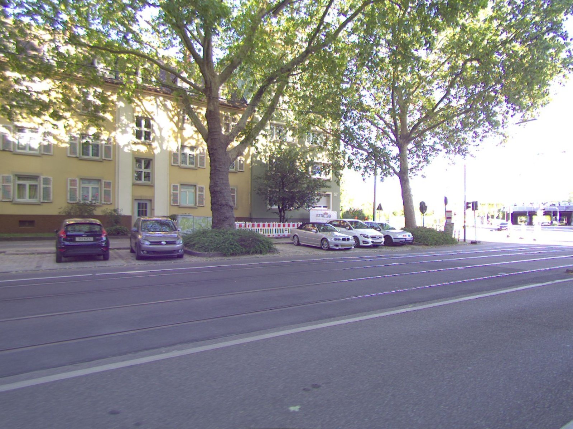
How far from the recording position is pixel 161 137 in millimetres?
26192

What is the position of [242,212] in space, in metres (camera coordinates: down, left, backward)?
(-0.15, 3.77, -30.01)

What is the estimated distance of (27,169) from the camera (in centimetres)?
2189

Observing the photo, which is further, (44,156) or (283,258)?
(44,156)

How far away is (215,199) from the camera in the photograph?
53.5 feet

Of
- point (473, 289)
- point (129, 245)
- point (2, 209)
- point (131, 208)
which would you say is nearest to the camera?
point (473, 289)

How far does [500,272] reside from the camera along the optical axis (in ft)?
31.6

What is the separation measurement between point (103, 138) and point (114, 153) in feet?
3.83

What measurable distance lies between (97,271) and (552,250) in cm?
1916

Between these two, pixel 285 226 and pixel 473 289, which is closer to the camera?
pixel 473 289

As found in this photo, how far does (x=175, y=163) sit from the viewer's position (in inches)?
1058

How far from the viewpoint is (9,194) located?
21.4 metres

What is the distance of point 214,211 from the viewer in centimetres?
1643

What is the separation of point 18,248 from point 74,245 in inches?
180

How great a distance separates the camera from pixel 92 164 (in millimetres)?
23844

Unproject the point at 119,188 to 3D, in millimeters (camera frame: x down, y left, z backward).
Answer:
(-1770, 11715, -24603)

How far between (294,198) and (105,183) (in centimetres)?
1435

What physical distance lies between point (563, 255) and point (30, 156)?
2874 cm

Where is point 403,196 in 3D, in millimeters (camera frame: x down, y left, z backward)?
(-1247, -8250, -24888)

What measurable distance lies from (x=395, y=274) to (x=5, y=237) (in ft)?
64.6

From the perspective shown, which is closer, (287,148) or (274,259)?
(274,259)

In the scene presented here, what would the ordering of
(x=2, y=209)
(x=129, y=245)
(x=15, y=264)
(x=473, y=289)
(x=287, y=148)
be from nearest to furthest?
(x=473, y=289)
(x=15, y=264)
(x=129, y=245)
(x=2, y=209)
(x=287, y=148)

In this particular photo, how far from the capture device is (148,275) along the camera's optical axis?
859cm
